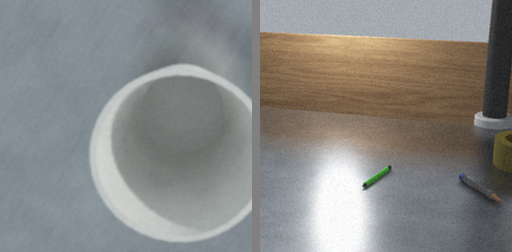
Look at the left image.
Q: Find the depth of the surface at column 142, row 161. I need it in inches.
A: 13.1 in
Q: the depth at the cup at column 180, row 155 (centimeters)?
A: 36.3 cm
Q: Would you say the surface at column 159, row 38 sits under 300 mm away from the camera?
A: no
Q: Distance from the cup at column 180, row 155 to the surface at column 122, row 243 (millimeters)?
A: 77 mm
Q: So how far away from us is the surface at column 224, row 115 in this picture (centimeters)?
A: 35.8 cm
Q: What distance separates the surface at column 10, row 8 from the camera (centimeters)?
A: 36.1 cm
